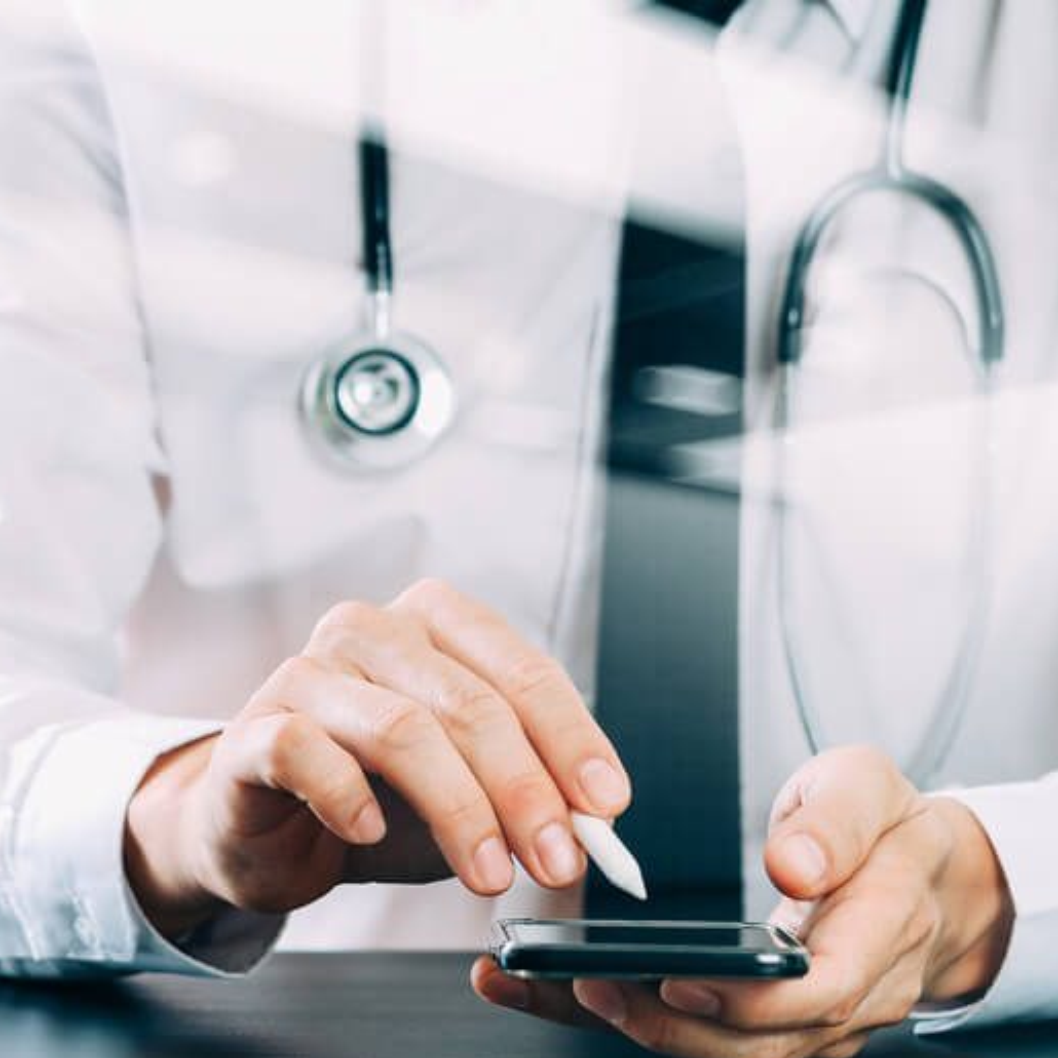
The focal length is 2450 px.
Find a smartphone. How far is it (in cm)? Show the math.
Location: (646, 948)
Endpoints: (498, 948), (806, 956)
Size in the image = sqrt((806 - 498)^2 + (956 - 948)^2) = 308 px
True size: about 11.5 cm
Distance from the camera = focal length * true size / size in the image = 2450 * 11.5 / 308 = 91.5 cm
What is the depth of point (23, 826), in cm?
127.1
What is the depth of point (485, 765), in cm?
103.2
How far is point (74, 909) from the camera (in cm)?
121.7
